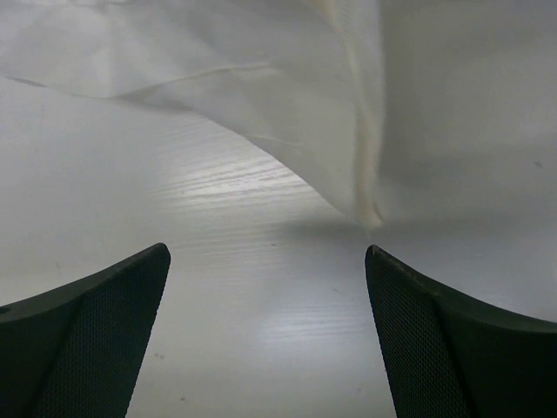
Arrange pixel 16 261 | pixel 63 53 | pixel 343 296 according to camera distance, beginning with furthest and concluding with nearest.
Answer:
1. pixel 16 261
2. pixel 63 53
3. pixel 343 296

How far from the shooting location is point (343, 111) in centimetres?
22.9

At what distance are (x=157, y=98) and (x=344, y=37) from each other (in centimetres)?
14.4

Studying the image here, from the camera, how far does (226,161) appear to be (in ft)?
0.83

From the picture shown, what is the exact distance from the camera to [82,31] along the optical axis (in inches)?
10.68

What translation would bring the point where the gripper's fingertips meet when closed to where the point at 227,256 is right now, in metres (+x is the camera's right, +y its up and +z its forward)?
(-0.032, -0.017, 0.109)

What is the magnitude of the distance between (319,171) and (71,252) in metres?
0.22

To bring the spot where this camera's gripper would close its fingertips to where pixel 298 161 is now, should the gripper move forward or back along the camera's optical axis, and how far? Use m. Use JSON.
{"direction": "forward", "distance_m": 0.090}

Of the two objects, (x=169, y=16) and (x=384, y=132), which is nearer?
(x=384, y=132)

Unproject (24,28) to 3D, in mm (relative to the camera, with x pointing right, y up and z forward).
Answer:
(-213, 154, 284)

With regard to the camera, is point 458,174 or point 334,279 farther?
point 334,279

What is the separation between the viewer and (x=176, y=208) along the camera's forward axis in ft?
0.87

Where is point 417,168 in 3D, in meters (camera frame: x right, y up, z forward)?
(0.090, 0.028, 0.221)

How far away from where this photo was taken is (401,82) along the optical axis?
0.22 meters

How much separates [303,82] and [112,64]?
154mm

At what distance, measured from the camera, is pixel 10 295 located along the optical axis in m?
0.32

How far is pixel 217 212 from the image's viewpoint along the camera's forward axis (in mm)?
257

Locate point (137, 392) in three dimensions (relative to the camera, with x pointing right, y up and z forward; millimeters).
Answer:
(-121, -154, 290)

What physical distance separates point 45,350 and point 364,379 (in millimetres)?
221

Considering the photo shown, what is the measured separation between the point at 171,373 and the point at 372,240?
0.639ft

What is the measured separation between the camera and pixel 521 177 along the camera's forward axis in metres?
0.21

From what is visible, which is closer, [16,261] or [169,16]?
[169,16]

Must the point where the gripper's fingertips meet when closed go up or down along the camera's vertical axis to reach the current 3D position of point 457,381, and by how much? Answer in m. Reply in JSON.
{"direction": "down", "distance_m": 0.021}

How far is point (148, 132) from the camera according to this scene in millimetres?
266

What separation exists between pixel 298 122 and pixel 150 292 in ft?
0.51

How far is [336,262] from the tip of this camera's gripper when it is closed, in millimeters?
103

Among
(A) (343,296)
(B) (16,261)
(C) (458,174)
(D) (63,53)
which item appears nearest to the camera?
(C) (458,174)
